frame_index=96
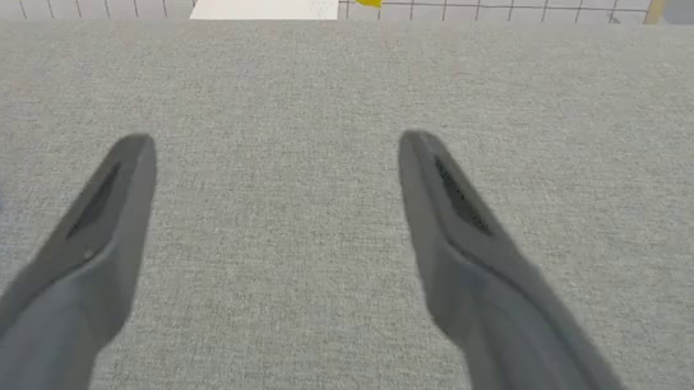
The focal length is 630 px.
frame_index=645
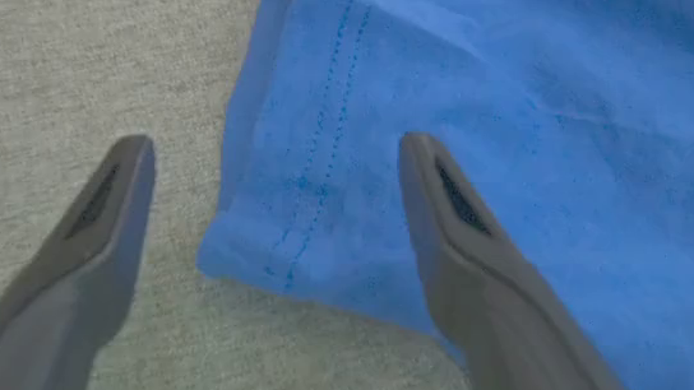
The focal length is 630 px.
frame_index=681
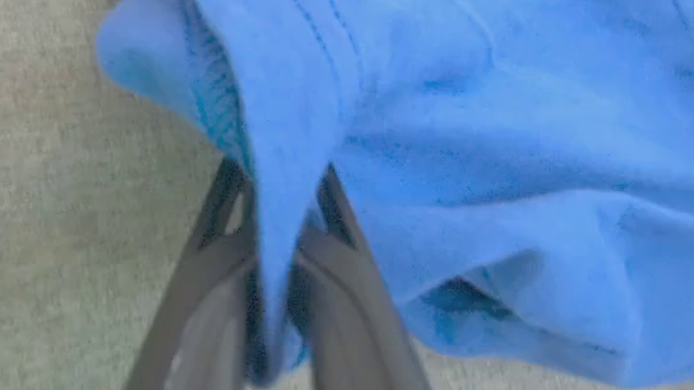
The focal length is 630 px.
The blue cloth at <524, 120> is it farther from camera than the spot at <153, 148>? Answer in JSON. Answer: {"answer": true}
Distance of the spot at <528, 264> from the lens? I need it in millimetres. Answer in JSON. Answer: {"answer_mm": 159}
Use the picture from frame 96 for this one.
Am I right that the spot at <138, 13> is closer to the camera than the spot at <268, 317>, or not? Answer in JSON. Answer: {"answer": false}
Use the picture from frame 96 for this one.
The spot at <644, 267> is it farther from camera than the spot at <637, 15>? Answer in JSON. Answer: {"answer": false}
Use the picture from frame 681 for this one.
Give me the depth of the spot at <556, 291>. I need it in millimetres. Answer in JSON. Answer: {"answer_mm": 160}
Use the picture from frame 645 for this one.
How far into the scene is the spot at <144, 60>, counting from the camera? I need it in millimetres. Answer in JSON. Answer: {"answer_mm": 164}
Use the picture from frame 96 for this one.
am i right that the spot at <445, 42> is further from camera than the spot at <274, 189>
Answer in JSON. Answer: {"answer": true}
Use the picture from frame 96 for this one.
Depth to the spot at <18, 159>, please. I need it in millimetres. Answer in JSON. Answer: {"answer_mm": 313}
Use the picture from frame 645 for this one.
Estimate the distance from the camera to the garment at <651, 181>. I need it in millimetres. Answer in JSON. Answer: {"answer_mm": 176}
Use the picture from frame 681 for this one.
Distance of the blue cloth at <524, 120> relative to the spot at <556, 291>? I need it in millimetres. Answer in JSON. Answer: {"answer_mm": 50}
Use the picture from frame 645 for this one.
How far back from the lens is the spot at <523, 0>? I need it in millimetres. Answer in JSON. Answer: {"answer_mm": 188}
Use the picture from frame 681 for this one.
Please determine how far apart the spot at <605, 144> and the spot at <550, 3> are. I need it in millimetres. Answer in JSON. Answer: {"answer_mm": 48}
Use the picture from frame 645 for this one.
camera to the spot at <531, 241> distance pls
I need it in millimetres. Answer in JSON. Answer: {"answer_mm": 163}
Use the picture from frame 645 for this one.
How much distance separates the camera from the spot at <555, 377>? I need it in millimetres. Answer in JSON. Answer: {"answer_mm": 81}
